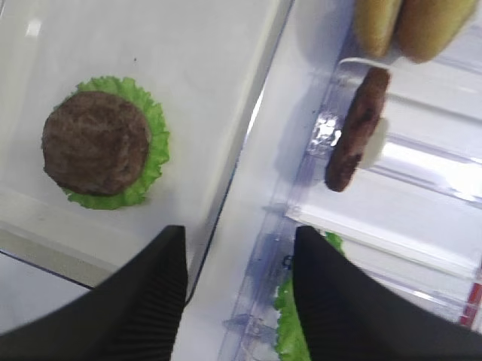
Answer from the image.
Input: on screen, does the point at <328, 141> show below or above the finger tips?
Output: above
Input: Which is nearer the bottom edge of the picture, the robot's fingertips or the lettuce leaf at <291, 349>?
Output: the lettuce leaf at <291, 349>
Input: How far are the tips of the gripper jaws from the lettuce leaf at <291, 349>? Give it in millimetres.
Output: ~203 mm
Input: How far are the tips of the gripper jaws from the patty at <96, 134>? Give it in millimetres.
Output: ~229 mm
